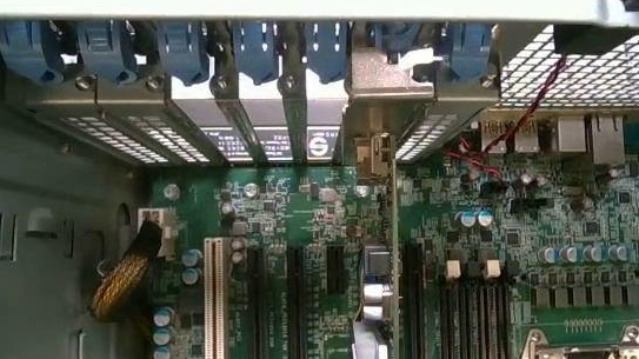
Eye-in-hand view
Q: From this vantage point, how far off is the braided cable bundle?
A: 17.1cm
